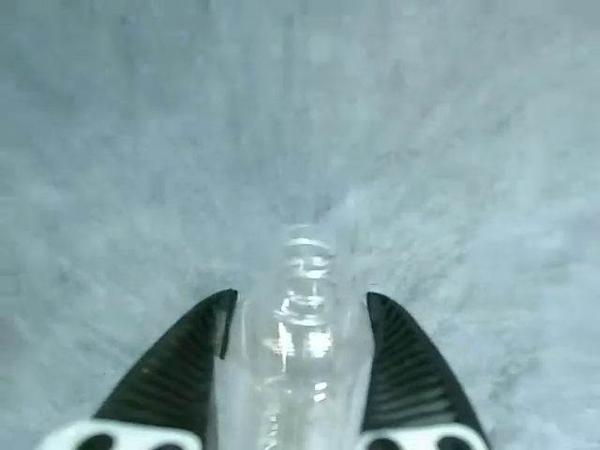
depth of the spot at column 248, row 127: 13.8 cm
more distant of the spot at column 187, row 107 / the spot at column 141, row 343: the spot at column 141, row 343
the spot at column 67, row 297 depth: 16.6 cm
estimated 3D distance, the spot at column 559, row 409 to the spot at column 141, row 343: 18.0 cm
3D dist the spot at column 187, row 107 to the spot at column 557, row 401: 19.0 cm
